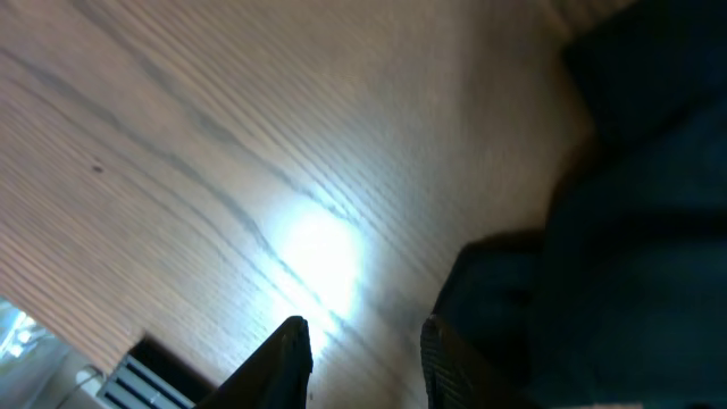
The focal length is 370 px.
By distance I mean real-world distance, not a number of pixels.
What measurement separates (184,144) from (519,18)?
0.807 ft

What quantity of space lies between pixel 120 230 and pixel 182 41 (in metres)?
0.16

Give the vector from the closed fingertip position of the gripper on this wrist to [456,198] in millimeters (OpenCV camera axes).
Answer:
(64, -39, 164)

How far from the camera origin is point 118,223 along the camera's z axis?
29.6cm

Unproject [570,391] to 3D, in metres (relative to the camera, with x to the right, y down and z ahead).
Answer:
(0.125, 0.114, 0.223)

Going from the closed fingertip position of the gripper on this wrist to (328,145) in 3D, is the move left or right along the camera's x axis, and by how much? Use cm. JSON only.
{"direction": "left", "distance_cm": 2.5}

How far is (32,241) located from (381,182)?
0.30 meters

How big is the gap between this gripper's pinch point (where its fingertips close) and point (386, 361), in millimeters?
224

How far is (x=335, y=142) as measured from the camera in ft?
0.85

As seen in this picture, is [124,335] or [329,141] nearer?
[329,141]

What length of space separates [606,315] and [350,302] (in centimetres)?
17.1

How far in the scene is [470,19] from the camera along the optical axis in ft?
0.76

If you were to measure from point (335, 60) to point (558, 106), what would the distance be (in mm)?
149

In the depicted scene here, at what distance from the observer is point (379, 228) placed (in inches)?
10.70

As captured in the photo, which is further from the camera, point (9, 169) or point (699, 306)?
point (9, 169)

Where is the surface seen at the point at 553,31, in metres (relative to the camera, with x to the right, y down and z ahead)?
(0.117, -0.108, 0.228)

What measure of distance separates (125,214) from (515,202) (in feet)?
0.98

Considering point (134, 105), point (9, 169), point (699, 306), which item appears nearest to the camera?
point (699, 306)

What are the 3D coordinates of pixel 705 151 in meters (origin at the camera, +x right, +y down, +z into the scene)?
(0.193, -0.030, 0.208)

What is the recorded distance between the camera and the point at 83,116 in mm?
278

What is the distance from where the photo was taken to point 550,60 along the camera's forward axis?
0.23 meters

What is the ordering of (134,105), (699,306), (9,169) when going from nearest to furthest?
(699,306)
(134,105)
(9,169)

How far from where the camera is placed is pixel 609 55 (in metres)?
0.22

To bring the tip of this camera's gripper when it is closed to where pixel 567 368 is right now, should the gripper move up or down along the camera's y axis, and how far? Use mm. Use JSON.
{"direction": "down", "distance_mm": 67}

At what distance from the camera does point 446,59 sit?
239 millimetres

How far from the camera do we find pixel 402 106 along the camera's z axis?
0.25 meters
